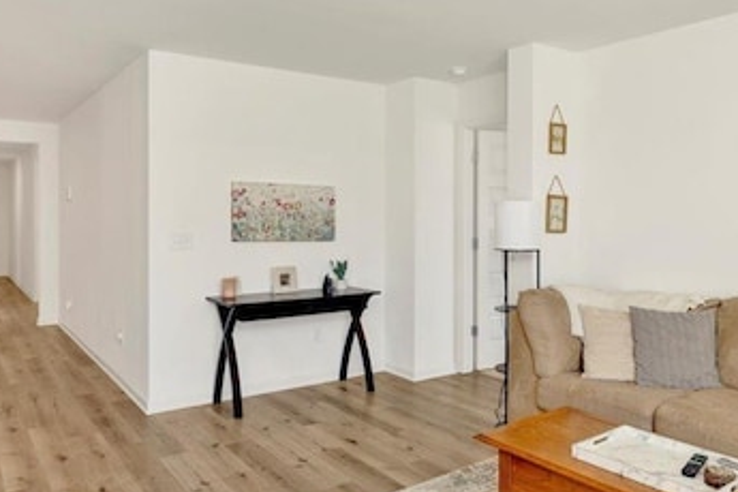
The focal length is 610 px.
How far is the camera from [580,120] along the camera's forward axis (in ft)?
14.1

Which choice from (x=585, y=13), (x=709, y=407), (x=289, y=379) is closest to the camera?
(x=709, y=407)

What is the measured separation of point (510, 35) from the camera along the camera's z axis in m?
3.82

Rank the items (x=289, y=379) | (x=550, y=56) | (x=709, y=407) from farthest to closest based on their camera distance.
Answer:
(x=289, y=379), (x=550, y=56), (x=709, y=407)

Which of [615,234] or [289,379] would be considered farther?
[289,379]

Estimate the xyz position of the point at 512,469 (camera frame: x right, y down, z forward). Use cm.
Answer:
(58, 89, 247)

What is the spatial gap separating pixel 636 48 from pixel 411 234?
2175mm

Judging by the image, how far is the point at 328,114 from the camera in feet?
16.5

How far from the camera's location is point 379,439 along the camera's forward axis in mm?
3776

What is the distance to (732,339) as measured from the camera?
3.23m

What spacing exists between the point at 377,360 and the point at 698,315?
2.80m

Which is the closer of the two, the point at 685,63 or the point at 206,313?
the point at 685,63

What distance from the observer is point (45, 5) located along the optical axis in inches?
127

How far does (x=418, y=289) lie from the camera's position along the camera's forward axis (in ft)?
16.7

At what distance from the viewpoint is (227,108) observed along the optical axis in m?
4.53

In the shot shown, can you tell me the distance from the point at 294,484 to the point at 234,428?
3.10 feet

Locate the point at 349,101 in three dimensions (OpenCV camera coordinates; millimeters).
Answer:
(-161, -1246, 5156)

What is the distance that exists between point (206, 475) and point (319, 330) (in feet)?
6.23

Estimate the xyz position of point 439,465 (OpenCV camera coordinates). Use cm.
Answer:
(39, 119, 340)

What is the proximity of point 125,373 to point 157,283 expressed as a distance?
3.42ft

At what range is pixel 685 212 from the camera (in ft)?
12.3

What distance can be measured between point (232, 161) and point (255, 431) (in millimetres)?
1945
